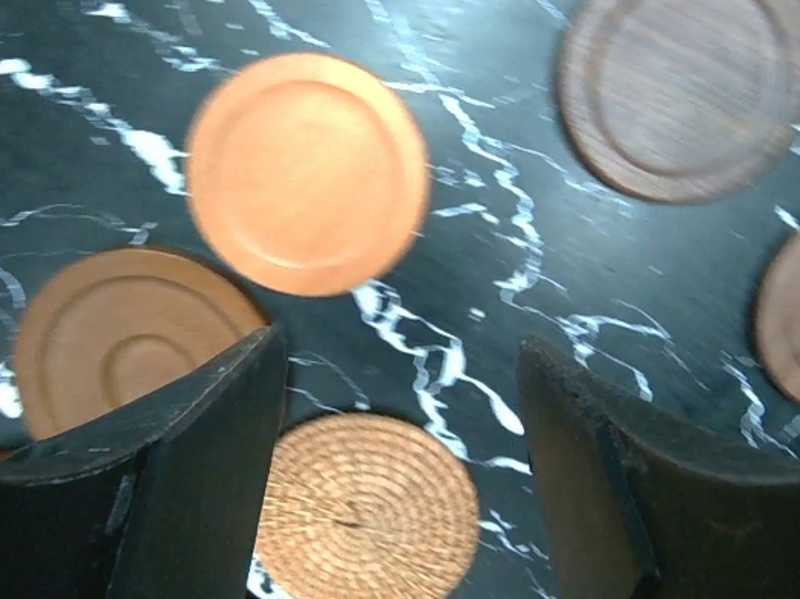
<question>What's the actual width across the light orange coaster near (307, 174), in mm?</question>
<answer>about 90 mm</answer>
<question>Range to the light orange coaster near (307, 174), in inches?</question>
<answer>about 8.7 in</answer>
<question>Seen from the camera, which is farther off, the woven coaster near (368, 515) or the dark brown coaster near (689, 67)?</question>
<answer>the woven coaster</answer>
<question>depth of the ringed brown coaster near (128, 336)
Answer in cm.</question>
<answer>about 23.4 cm</answer>
